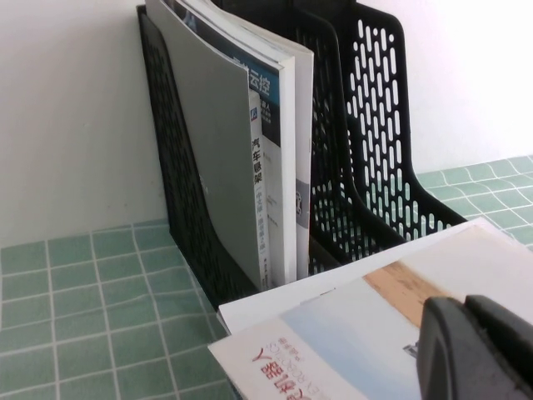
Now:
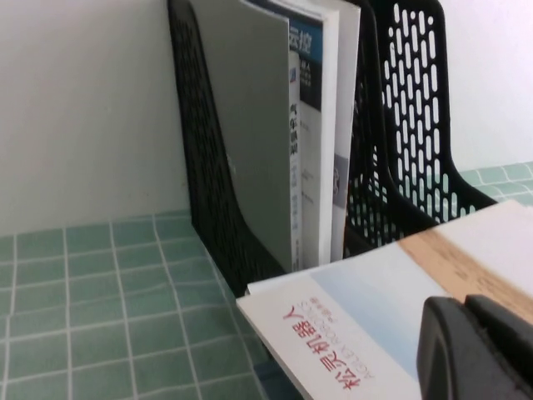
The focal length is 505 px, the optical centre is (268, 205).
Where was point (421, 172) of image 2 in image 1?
[386, 179]
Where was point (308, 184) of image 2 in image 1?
[273, 209]
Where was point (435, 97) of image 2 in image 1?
[396, 111]
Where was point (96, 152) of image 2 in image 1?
[74, 169]
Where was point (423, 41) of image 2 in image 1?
[385, 57]
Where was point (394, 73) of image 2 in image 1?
[359, 86]
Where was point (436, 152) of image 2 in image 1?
[399, 162]
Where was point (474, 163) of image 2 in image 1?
[440, 163]
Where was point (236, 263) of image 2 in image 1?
[212, 274]
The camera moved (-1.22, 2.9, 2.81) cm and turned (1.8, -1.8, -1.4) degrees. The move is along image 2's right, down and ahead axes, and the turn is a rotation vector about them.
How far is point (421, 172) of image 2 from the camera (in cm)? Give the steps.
In image 1: (386, 179)
Lens distortion: small
Without the rotation = (386, 179) rotated by (-1.8, 1.8, 1.4) degrees = (403, 198)
Shift in y = 198 - 172 = 26 px
Pixels from centre = 198 - 205 = -7 px
Depth = (focal length * move down - pixels from centre * move ahead) / shift = (505 * 2.9 - (-7) * 2.81) / 26 = (1464.5 - (-19.67)) / 26 = 1484.17 / 26 = 57.1 cm
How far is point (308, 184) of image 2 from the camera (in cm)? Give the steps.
In image 1: (273, 209)
Lens distortion: small
Without the rotation = (273, 209) rotated by (-1.8, 1.8, 1.4) degrees = (289, 225)
Shift in y = 225 - 184 = 41 px
Pixels from centre = 225 - 205 = 20 px
Depth = (focal length * move down - pixels from centre * move ahead) / shift = (505 * 2.9 - 20 * 2.81) / 41 = (1464.5 - 56.2) / 41 = 1408.3 / 41 = 34.3 cm
